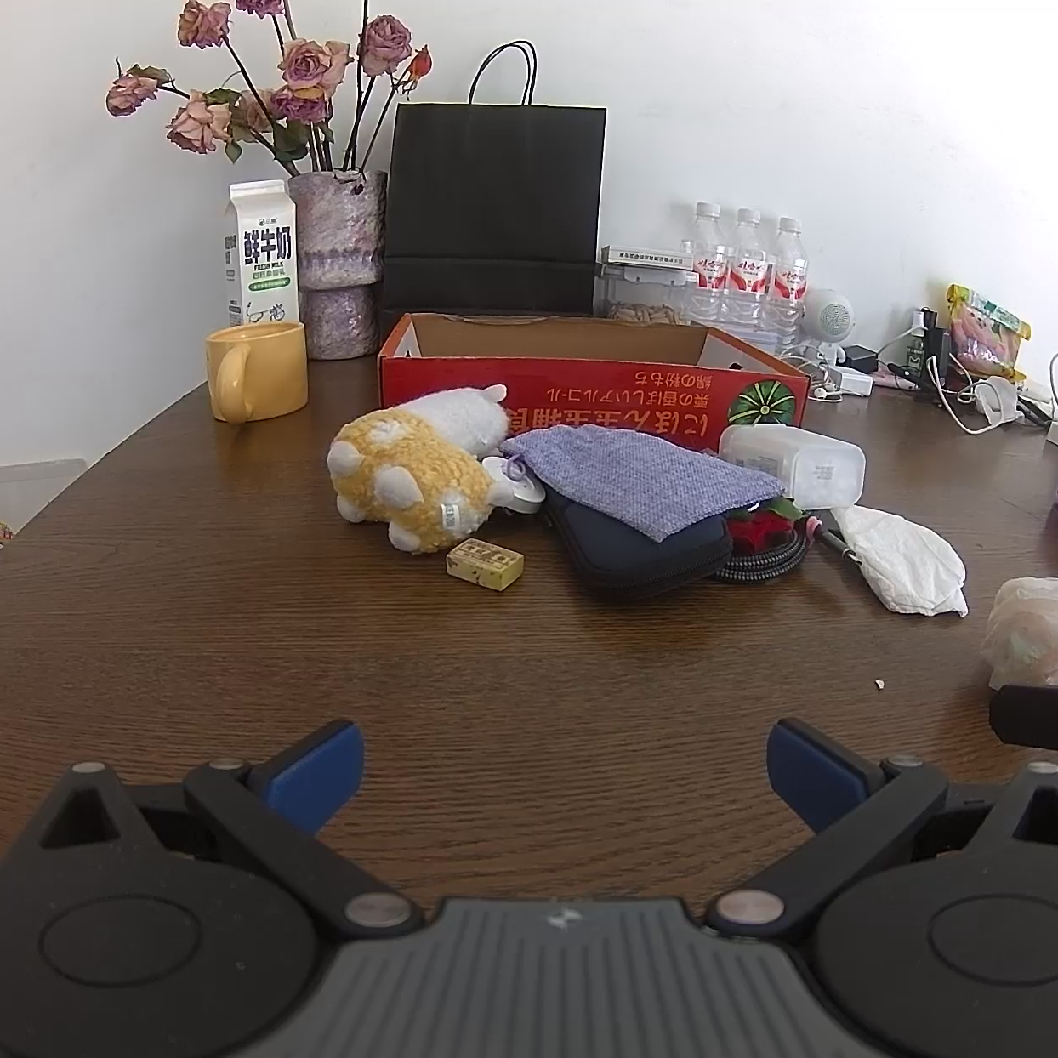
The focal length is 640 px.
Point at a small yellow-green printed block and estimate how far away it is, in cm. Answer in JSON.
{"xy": [477, 562], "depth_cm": 29.3}
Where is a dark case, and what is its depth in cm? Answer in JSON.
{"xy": [614, 558], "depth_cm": 28.0}
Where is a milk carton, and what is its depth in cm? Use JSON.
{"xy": [260, 251], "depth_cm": 58.6}
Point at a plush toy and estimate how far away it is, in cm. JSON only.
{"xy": [406, 466], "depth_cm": 29.2}
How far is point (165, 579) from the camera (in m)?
0.28
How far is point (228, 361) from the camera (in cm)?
44.1
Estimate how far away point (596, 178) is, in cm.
63.9
